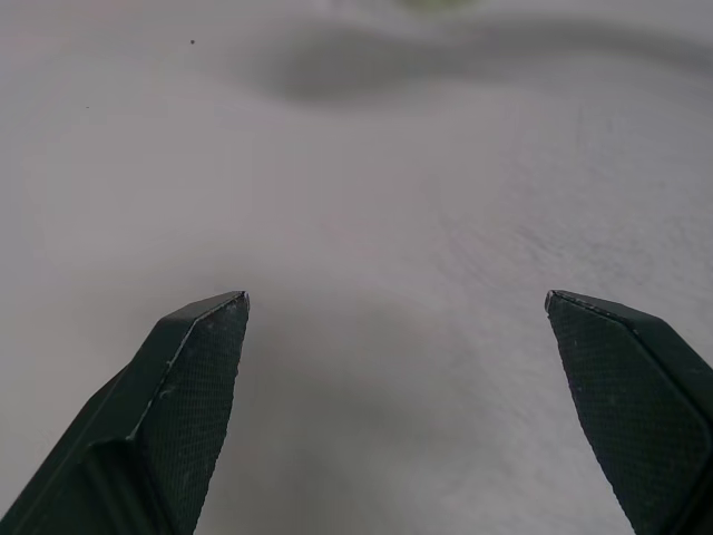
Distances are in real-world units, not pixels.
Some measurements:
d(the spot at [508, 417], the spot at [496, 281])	6 centimetres
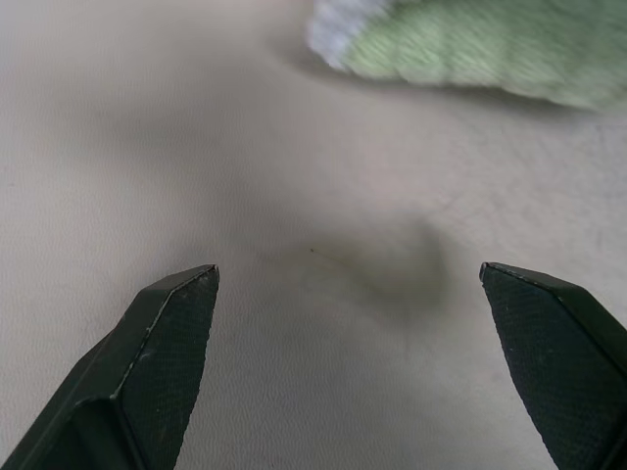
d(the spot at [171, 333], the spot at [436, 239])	9 centimetres
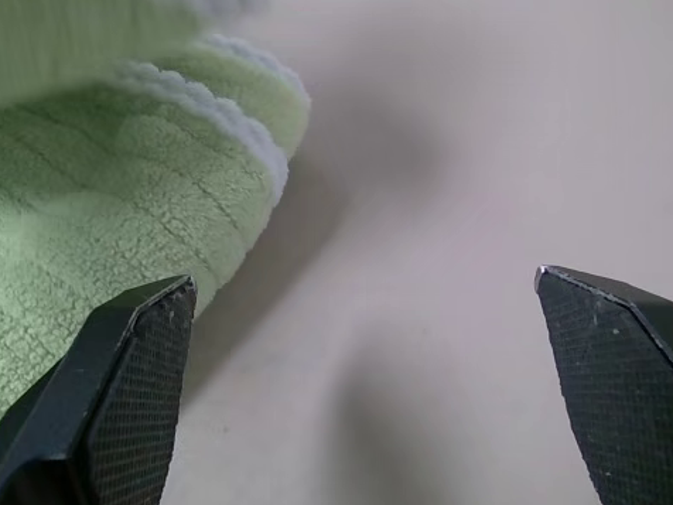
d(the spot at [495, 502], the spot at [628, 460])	5 centimetres
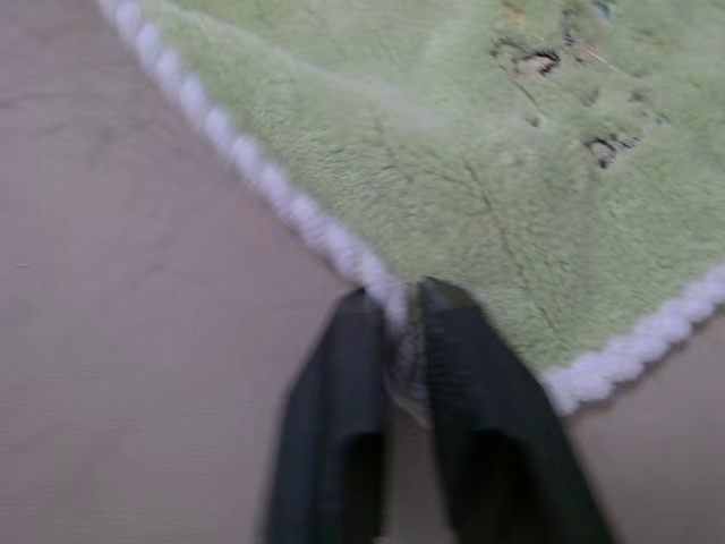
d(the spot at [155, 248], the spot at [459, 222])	7 centimetres
